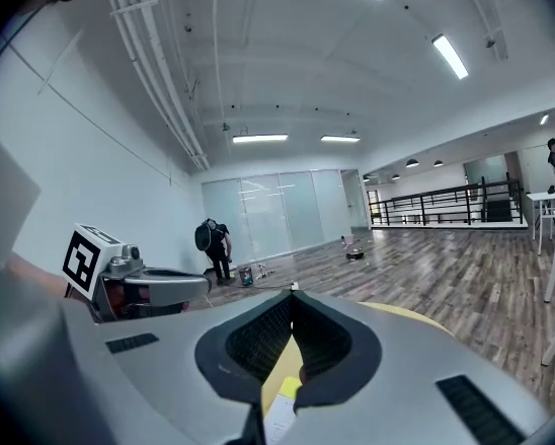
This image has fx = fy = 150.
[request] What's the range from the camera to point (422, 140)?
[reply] Estimated at 2.693 m.
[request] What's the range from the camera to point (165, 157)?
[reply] Estimated at 2.366 m.
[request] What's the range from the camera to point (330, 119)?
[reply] Estimated at 3.618 m.
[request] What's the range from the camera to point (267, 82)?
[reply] Estimated at 2.388 m.
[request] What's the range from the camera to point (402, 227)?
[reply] Estimated at 3.951 m.
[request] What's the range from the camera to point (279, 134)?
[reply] Estimated at 3.060 m.
